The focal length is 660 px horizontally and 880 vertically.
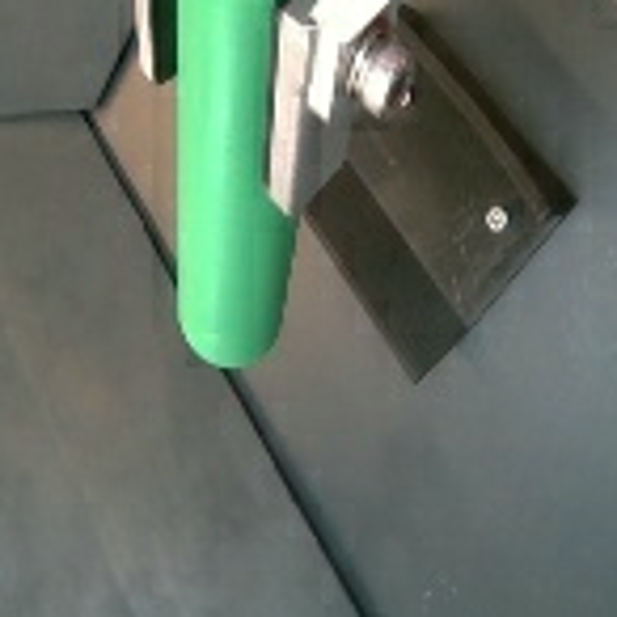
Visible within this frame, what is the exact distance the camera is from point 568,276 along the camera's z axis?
372mm

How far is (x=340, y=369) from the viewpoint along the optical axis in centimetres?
44.3

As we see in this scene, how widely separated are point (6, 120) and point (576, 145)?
427 mm

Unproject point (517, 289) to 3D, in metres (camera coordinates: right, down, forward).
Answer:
(0.114, -0.009, 0.385)

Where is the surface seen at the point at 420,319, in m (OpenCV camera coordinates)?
(0.062, 0.004, 0.390)

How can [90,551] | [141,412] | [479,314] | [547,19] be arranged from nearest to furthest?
[547,19] → [479,314] → [90,551] → [141,412]

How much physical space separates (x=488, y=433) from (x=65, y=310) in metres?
0.297

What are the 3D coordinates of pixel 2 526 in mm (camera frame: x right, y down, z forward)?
(-207, 112, 431)

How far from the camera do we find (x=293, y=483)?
0.469 metres

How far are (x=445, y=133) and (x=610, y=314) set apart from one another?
110mm

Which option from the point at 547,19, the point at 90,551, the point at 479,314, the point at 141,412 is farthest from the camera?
the point at 141,412

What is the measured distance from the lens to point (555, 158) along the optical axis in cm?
36.9

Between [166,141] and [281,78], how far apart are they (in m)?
0.396

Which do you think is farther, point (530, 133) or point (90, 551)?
point (90, 551)

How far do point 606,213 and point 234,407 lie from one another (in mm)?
249

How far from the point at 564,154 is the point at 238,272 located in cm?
26.2

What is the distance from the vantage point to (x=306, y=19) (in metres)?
0.107

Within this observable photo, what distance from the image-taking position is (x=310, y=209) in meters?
0.400

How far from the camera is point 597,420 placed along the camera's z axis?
14.70 inches

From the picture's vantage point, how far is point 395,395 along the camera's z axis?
42.6cm

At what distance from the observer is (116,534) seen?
1.437 ft

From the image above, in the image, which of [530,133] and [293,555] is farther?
[293,555]

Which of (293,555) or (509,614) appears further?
(293,555)
